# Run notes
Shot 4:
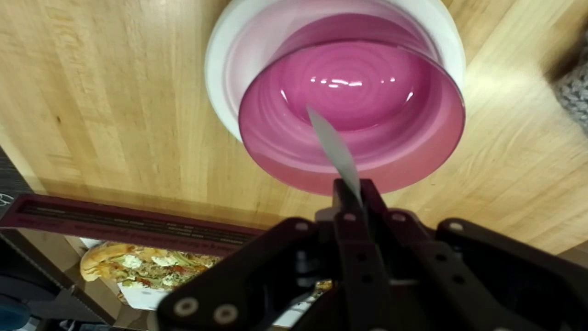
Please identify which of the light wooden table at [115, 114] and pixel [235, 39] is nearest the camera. pixel [235, 39]
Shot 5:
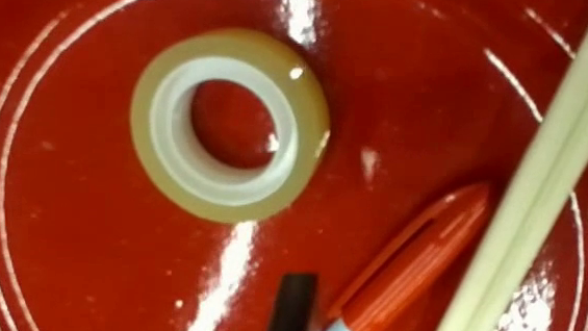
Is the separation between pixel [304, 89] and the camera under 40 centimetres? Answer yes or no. Yes
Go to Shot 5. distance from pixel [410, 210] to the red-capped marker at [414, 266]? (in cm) 1.4
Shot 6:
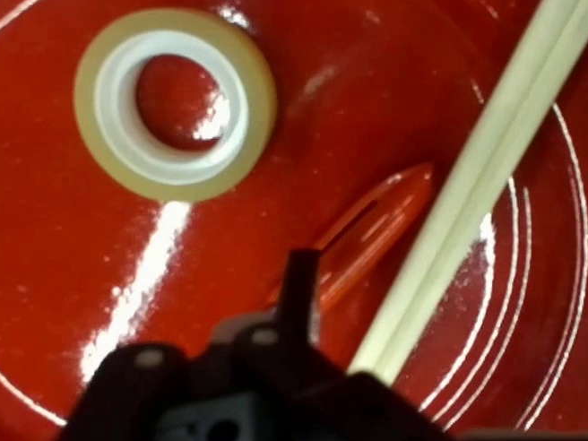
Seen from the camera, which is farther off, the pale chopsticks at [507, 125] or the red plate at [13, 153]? red plate
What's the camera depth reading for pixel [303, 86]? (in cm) 15.8
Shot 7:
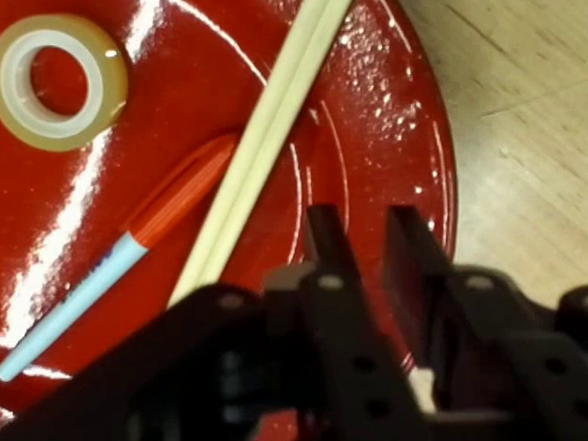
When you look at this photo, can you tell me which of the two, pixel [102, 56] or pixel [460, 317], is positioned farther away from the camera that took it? pixel [102, 56]
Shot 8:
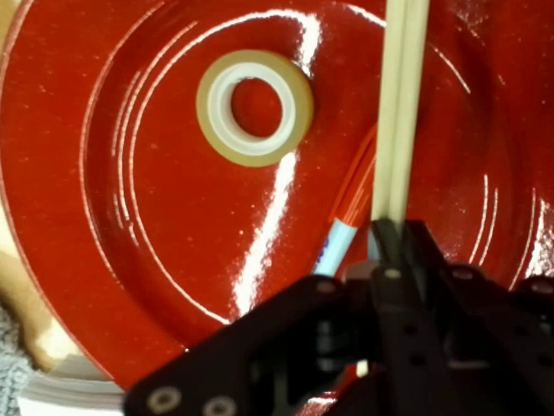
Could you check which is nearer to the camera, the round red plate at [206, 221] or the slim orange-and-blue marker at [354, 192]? slim orange-and-blue marker
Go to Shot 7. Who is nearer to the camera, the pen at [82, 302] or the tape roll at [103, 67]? tape roll
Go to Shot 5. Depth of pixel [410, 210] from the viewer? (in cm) 18.9
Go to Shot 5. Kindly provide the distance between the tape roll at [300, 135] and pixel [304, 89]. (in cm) 1.1
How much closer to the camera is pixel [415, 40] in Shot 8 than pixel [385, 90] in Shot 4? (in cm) 8.7
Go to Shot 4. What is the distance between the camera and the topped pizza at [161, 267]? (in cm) 48.2
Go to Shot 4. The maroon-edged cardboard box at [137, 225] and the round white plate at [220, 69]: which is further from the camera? maroon-edged cardboard box
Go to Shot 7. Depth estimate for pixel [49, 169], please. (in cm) 24.4
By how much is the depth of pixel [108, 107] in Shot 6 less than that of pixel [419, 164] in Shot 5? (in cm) 2.8
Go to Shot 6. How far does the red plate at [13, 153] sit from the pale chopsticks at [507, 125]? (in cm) 12.1
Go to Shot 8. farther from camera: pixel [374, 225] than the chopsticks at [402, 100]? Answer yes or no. Yes
